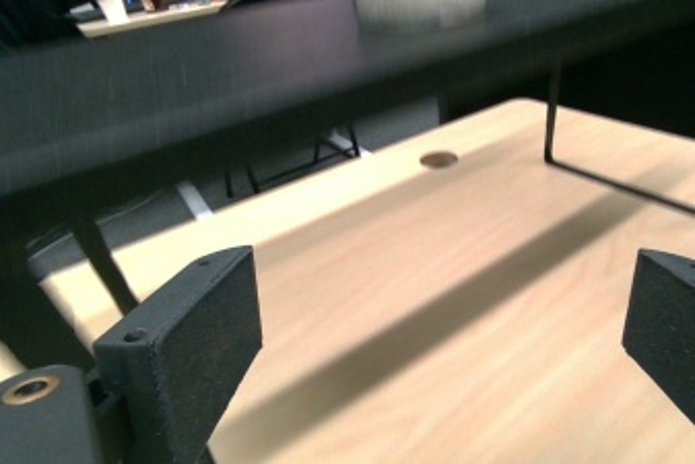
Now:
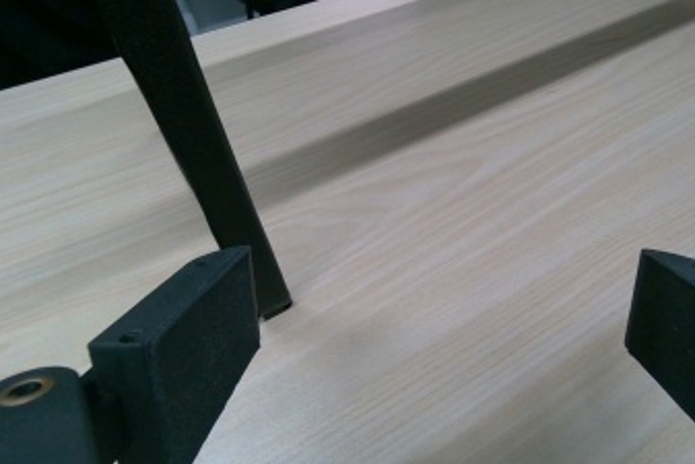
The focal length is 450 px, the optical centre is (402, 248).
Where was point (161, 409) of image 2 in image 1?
on the gripper
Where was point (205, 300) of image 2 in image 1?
on the gripper
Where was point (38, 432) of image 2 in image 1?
on the gripper
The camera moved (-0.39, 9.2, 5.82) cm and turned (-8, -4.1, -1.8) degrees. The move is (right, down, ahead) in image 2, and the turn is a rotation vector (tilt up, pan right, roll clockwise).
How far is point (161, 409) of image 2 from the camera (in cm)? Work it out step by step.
Same point in image 1: it moves with the camera, so can't triangulate
Depth: about 6.7 cm
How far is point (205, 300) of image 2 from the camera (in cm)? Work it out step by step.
Same point in image 1: it moves with the camera, so can't triangulate
Depth: about 7.9 cm
